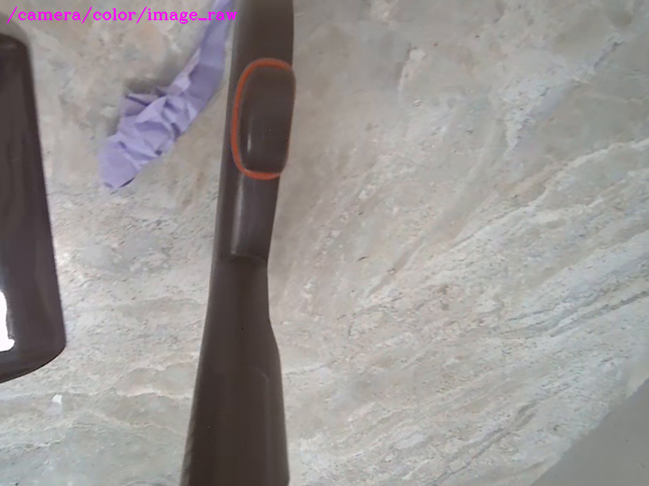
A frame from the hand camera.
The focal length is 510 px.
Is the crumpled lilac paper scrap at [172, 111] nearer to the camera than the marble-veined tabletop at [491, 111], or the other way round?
The crumpled lilac paper scrap.

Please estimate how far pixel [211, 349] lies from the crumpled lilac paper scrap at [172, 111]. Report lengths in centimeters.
~15.5 centimeters.

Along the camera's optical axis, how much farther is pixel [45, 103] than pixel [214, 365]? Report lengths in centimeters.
~10.3 centimeters.

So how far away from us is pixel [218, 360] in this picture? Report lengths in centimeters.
~11.1 centimeters.

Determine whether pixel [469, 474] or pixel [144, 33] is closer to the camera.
Pixel [144, 33].

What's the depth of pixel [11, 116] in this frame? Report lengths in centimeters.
~20.5 centimeters.

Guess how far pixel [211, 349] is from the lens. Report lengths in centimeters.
~11.6 centimeters.

